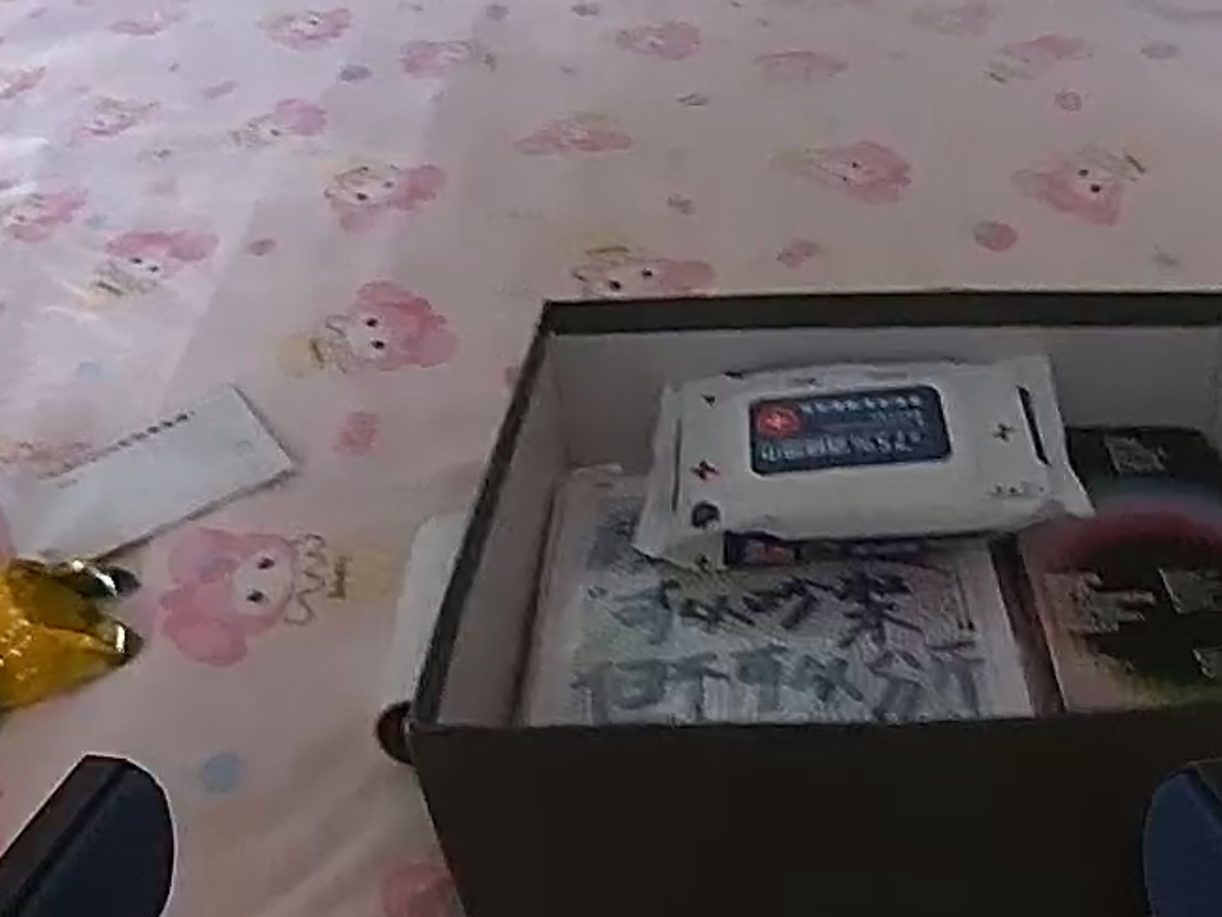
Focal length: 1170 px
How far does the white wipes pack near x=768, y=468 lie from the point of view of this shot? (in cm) The depth is 42.9 cm.
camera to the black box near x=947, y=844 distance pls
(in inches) The camera is 11.5 in from the black box near x=947, y=844.
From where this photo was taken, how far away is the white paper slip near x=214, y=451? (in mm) That's 532 mm.
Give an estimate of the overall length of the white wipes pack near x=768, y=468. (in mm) 162 mm end to end.
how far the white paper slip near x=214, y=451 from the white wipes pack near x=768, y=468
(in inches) roughly 10.8 in
